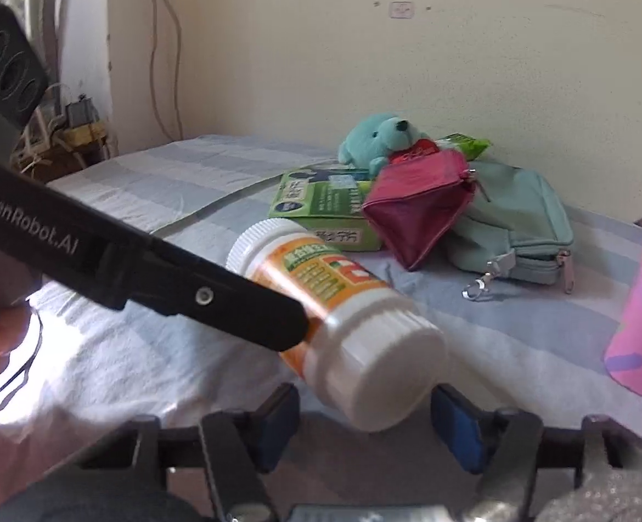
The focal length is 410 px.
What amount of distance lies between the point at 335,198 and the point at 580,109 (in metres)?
0.315

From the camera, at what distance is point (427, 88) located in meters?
0.493

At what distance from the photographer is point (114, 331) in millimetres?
220

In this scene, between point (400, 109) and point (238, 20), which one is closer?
point (400, 109)

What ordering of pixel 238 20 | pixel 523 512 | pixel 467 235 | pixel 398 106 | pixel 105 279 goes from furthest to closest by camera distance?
1. pixel 238 20
2. pixel 398 106
3. pixel 467 235
4. pixel 105 279
5. pixel 523 512

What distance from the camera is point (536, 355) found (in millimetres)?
183

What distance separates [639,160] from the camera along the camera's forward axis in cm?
34.6

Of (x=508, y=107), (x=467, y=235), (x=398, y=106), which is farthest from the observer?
(x=398, y=106)

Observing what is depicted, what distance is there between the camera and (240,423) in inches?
3.76

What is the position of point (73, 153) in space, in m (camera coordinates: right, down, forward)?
(-0.532, -0.238, 0.737)

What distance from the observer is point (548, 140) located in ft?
1.363

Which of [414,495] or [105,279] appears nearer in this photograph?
[105,279]

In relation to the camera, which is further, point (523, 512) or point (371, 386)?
point (371, 386)

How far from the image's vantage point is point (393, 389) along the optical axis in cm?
12.9

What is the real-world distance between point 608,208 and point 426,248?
1.009 feet

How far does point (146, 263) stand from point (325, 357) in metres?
0.064

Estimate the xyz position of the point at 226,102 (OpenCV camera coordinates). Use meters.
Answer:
(-0.190, -0.312, 0.747)

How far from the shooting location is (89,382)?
0.181 meters

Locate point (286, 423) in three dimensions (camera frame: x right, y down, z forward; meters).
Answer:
(-0.011, 0.048, 0.116)

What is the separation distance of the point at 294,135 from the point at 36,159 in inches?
21.40

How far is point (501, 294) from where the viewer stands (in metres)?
0.235

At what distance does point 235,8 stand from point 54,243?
0.734m

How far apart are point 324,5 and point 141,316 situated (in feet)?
1.727
